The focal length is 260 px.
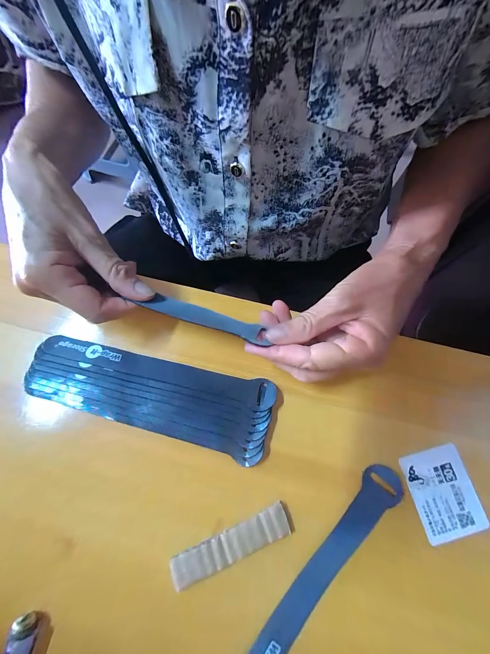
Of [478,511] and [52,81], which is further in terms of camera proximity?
[52,81]

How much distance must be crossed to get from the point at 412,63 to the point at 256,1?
0.087 meters

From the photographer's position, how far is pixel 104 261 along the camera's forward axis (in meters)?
0.186

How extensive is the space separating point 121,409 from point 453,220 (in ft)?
0.997

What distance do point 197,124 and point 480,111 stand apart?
0.225 meters

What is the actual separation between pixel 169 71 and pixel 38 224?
130 millimetres

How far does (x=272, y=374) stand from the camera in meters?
0.220

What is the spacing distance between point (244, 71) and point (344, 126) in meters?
0.069

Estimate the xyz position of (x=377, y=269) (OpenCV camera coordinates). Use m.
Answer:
(0.091, -0.039, 0.176)

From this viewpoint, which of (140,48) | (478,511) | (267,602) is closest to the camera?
(140,48)

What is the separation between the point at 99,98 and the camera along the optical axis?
0.700 ft

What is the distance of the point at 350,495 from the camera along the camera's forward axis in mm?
199

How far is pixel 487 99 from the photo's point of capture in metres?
0.196

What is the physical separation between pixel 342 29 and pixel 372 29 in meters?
0.015

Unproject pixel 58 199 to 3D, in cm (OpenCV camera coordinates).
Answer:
(-12.6, -8.6, 17.4)

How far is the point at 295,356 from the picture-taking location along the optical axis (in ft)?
0.575

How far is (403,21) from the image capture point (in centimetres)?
12.9

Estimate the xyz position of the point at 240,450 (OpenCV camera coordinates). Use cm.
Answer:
(-0.4, 9.6, 19.9)

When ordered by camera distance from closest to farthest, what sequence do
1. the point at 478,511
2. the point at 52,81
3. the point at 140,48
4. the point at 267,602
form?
the point at 140,48 < the point at 267,602 < the point at 478,511 < the point at 52,81

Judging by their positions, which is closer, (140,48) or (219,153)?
(140,48)

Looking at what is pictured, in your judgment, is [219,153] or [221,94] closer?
[221,94]

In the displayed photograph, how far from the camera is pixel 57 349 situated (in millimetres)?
218

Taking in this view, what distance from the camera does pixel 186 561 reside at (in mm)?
176
